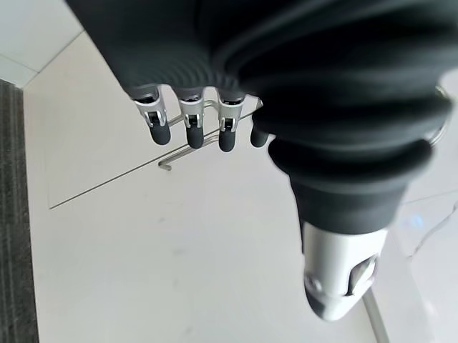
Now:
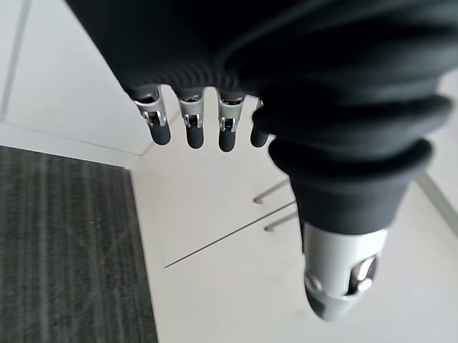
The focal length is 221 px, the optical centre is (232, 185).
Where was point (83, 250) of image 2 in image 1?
out of view
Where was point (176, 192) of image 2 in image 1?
[73, 122]
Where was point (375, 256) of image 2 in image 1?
on the gripper
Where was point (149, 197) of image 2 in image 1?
[41, 126]
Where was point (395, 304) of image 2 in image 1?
[266, 243]
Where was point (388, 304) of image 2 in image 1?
[260, 243]
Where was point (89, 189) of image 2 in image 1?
out of view
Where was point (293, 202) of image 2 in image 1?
hidden
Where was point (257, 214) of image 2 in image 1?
[158, 153]
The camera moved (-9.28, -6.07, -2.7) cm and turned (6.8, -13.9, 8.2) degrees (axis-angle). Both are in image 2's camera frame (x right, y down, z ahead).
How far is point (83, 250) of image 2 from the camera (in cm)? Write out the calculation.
Match in image 1: out of view, so can't triangulate
Estimated depth ≈ 61.7 cm
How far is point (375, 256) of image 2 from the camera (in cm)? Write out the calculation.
Match in image 1: it moves with the camera, so can't triangulate
Estimated depth ≈ 6.4 cm
